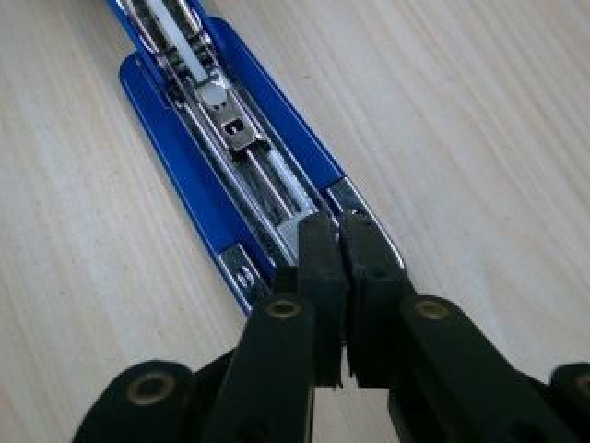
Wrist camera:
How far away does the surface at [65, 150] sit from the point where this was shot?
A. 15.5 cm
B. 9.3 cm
A. 15.5 cm
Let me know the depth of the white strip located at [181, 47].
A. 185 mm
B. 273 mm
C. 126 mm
C. 126 mm
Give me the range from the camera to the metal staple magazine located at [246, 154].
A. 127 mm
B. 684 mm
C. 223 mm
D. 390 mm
A. 127 mm
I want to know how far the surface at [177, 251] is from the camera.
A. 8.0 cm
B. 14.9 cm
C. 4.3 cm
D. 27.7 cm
B. 14.9 cm
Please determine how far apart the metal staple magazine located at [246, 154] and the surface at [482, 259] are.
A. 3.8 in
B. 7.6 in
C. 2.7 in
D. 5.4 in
A. 3.8 in
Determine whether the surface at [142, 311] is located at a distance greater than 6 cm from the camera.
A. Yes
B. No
A. Yes
